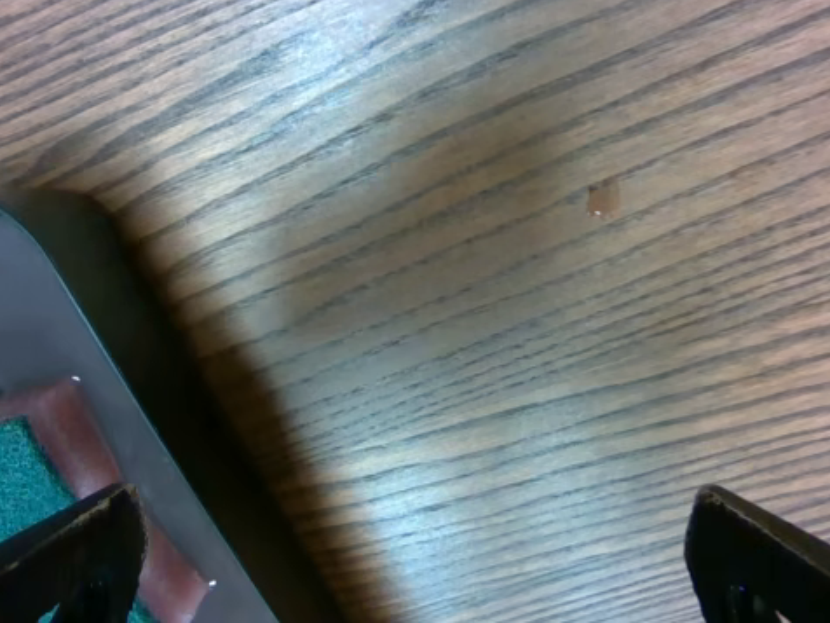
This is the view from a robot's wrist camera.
TCP correction for the small crumb at (602, 203):
right: 5 cm, up: 3 cm
approach-axis distance from the gripper tips to the small crumb at (602, 203):
8 cm
